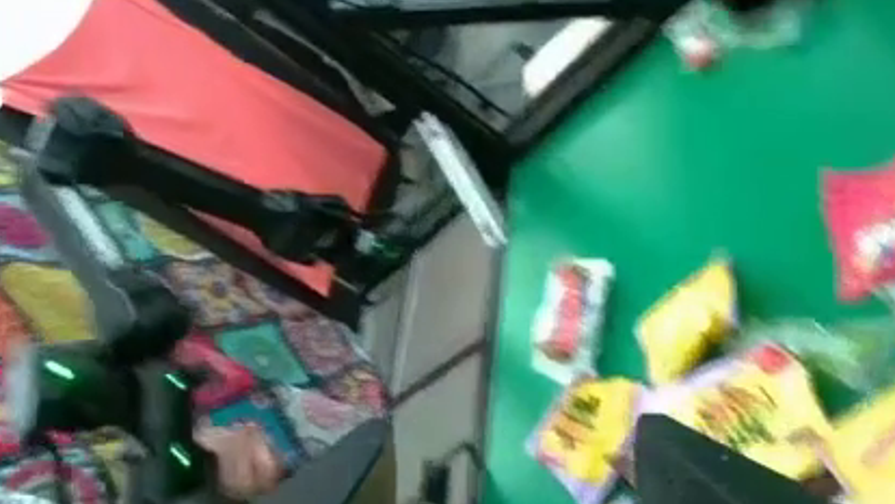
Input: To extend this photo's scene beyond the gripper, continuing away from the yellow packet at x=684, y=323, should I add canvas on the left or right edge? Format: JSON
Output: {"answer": "left"}
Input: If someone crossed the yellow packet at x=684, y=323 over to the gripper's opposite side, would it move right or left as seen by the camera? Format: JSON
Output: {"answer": "left"}
